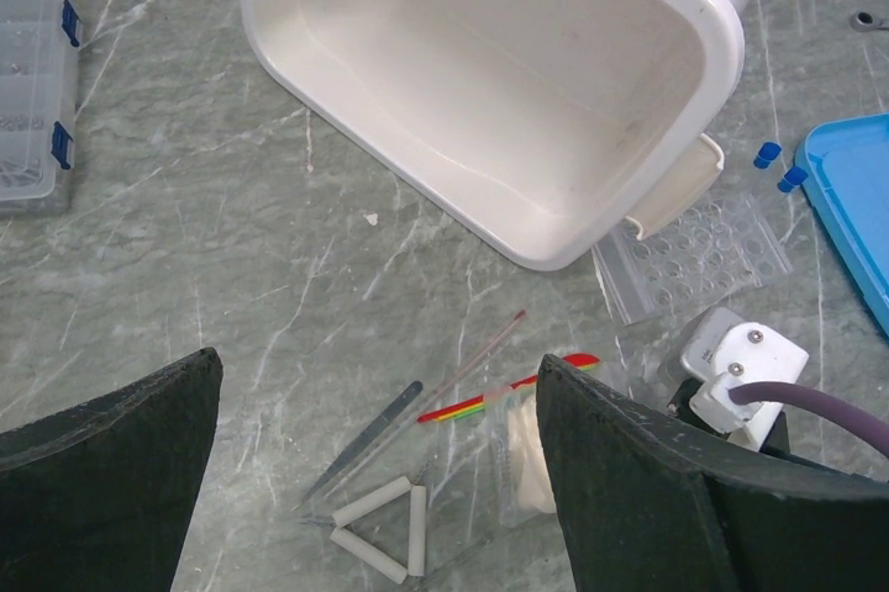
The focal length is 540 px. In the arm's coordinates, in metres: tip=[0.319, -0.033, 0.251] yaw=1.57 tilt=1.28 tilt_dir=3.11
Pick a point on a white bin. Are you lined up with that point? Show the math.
White bin: pixel (511, 130)
Spot straight below the gripper: (356, 456)
Gap right in the picture ≈ 0.123 m
Gap up in the picture ≈ 0.274 m
Picture right, in the arm's axes = (cos(yaw), sin(yaw)) = (cos(1.57), sin(1.57)) = (0.001, 1.000)
Picture up, in the arm's axes = (-sin(yaw), cos(yaw)) = (-1.000, 0.001)
Move = gap right * picture right + gap up * picture up = 0.123 * (0.001, 1.000) + 0.274 * (-1.000, 0.001) = (-0.274, 0.123) m
Goal = tip + move = (0.319, -0.033) + (-0.274, 0.123) = (0.045, 0.090) m
Length of the move = sqrt((-0.274)^2 + 0.123^2) = 0.300 m
Lined up (within 0.02 m)? 0.300 >= 0.02, so no
